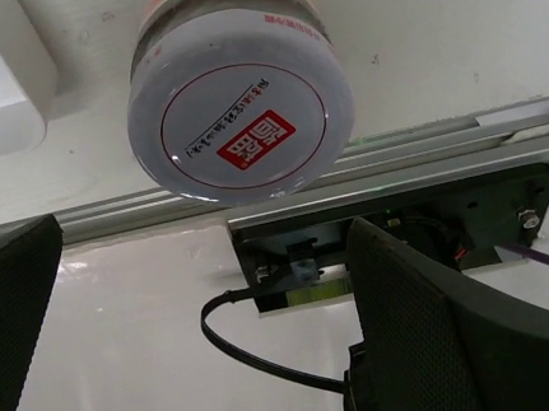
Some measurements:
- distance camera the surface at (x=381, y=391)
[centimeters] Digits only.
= 12.2
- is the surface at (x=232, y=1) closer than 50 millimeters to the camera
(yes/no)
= no
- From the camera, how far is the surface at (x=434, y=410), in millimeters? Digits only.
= 93
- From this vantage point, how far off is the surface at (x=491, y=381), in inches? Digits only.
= 2.9
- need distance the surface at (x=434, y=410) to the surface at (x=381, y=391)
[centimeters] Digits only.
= 2.9
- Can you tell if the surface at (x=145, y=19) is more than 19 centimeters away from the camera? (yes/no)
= no
